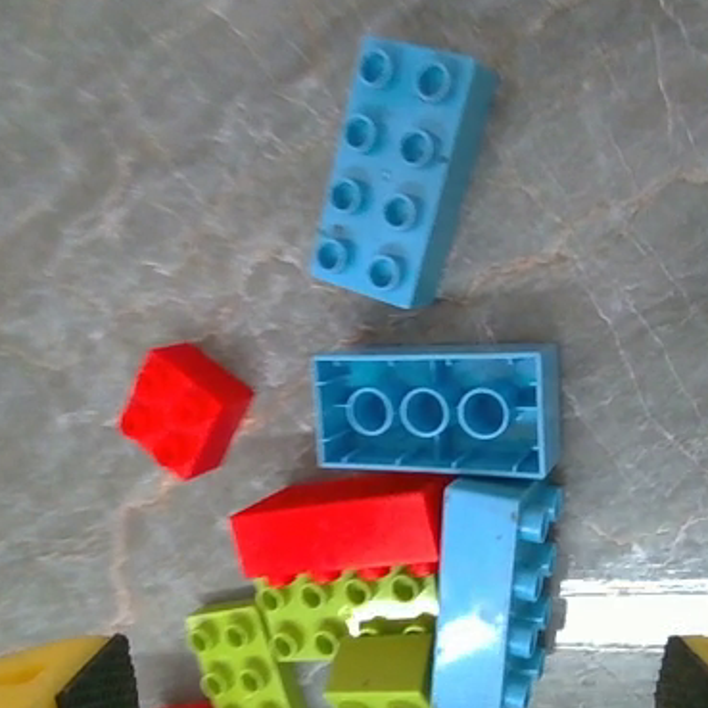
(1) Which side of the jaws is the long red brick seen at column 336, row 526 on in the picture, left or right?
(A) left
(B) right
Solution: (A) left
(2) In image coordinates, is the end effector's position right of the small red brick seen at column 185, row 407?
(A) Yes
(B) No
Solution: (A) Yes
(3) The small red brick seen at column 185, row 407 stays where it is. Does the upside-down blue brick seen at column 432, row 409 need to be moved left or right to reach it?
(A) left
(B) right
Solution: (A) left
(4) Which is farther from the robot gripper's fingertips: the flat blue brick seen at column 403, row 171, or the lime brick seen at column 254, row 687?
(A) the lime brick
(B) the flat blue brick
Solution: (A) the lime brick
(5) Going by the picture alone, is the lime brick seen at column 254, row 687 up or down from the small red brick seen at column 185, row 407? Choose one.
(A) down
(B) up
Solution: (A) down
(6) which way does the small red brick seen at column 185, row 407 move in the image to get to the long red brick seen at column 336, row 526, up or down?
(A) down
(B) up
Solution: (A) down
